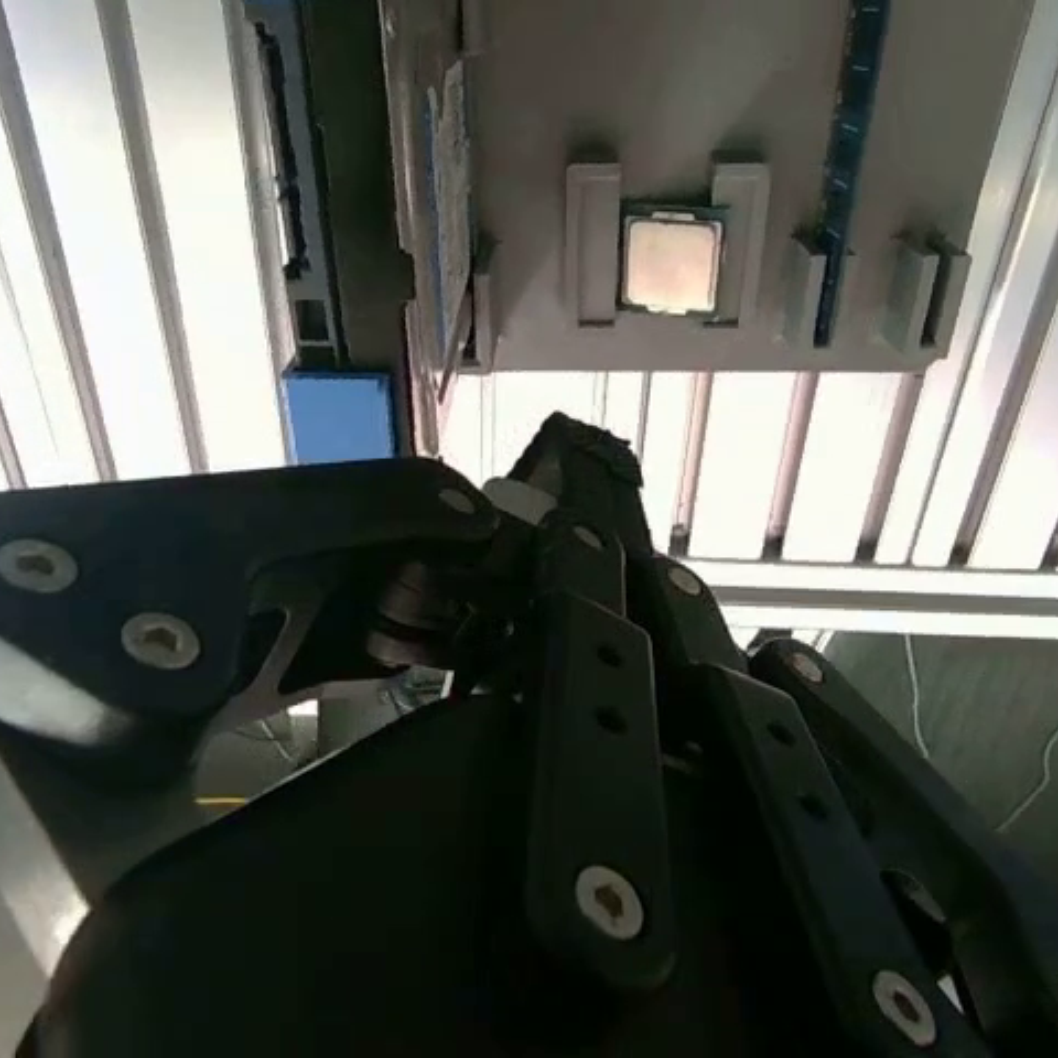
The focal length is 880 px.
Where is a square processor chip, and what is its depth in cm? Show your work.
Location: (671, 261)
Edges: (668, 314), (674, 219)
Apparent span = sqrt((674 - 668)**2 + (314 - 219)**2) = 95 px
True span ~ 3.1 cm
Depth = focal length * true span / apparent span = 880 * 3.1 / 95 = 28.7 cm
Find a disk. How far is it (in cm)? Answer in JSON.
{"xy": [342, 265], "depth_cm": 15.7}
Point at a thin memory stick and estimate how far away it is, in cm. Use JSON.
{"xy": [845, 155], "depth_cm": 26.7}
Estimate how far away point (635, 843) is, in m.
0.071
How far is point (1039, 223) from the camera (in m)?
0.298
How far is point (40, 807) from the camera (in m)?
0.067
